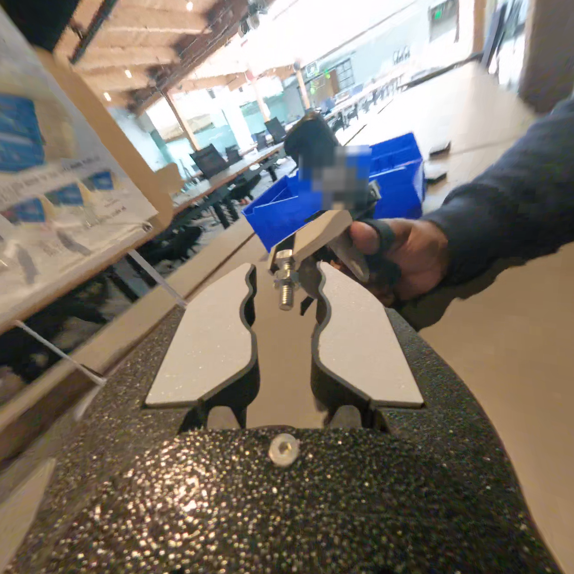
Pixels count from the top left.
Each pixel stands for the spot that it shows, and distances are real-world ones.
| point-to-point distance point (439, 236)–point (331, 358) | 206 millimetres |
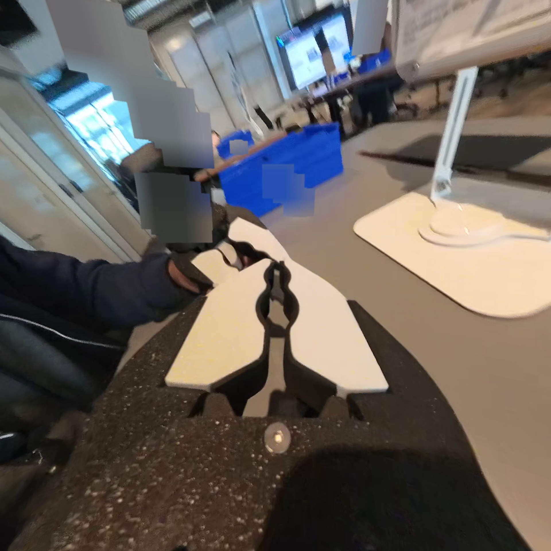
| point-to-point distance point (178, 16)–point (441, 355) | 7126 millimetres |
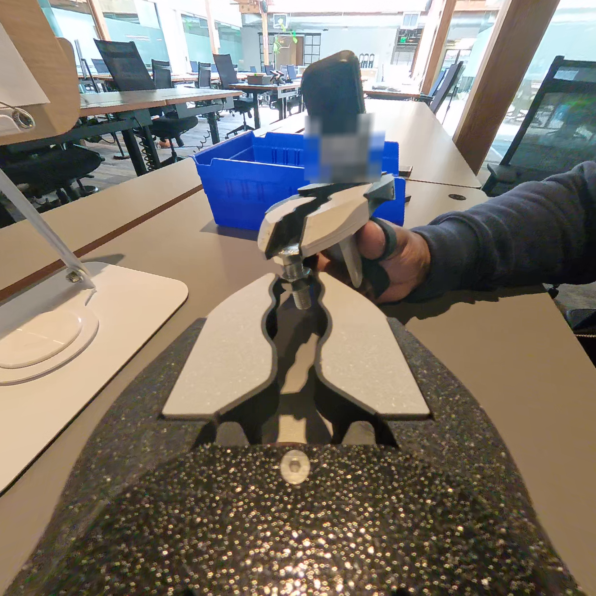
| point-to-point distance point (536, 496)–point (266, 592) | 210 millimetres |
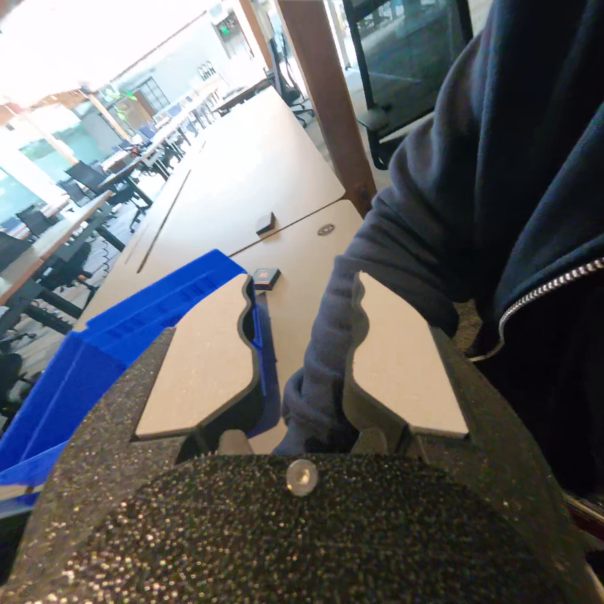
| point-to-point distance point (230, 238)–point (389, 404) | 619 millimetres |
